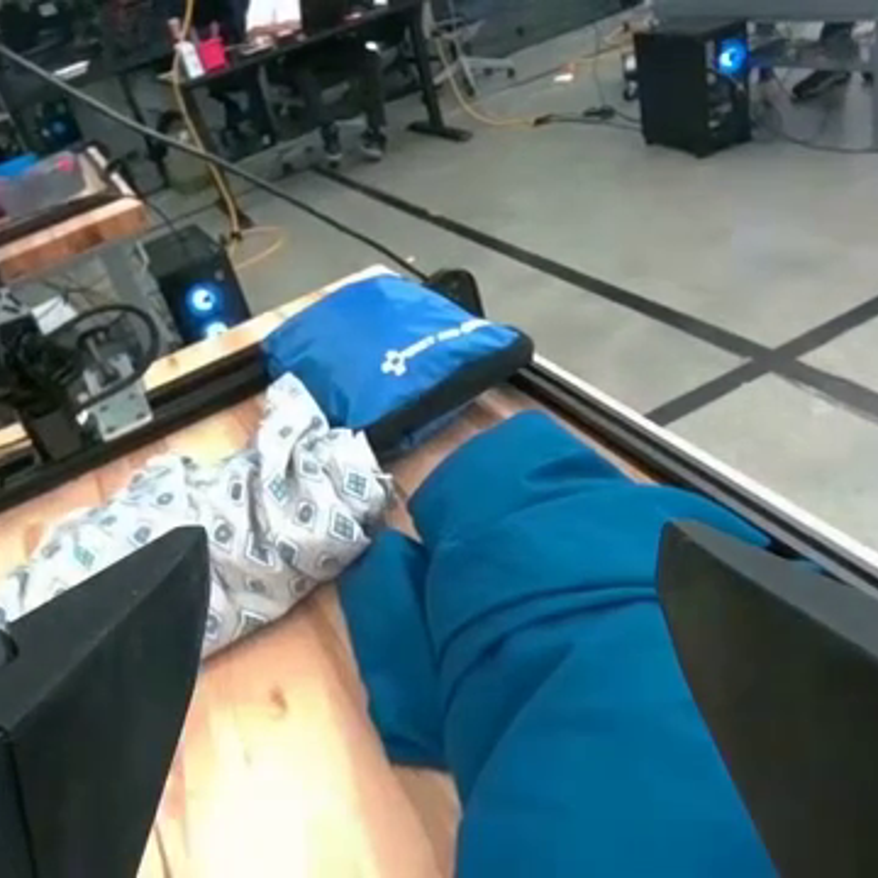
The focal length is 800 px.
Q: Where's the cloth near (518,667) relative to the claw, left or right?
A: That's right.
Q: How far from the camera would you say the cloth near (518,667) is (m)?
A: That's 0.343 m.
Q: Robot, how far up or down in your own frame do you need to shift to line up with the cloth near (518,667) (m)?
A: Move 0.158 m down.
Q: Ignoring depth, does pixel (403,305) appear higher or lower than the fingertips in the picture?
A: Pixel (403,305) is higher in the picture.
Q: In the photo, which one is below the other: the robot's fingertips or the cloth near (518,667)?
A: The cloth near (518,667) appears below the robot's fingertips in the photo.
